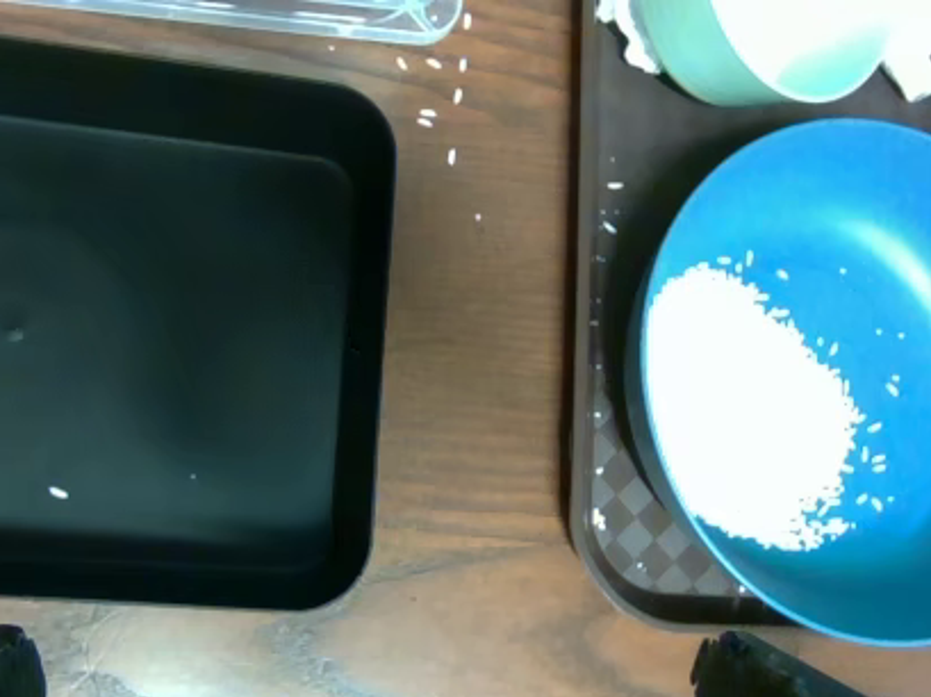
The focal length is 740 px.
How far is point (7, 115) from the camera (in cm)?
27.7
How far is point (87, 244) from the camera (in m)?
0.279
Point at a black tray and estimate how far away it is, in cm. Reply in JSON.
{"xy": [14, 251], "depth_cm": 27.4}
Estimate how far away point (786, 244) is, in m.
0.322
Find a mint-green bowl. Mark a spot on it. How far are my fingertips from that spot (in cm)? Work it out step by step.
Where the fingertips would meet: pixel (361, 674), depth ≈ 9.5 cm
Mint-green bowl: pixel (795, 42), depth ≈ 32.8 cm
Ahead = object depth - fingertip depth = 32.8 - 9.5 = 23.3 cm
Right of the fingertips ≈ 19.2 cm
Down from the fingertips ≈ -20.0 cm
Total distance = √(ahead² + right² + down²) = √(23.3² + 19.2² + (-20.0)²) = 36.2 cm
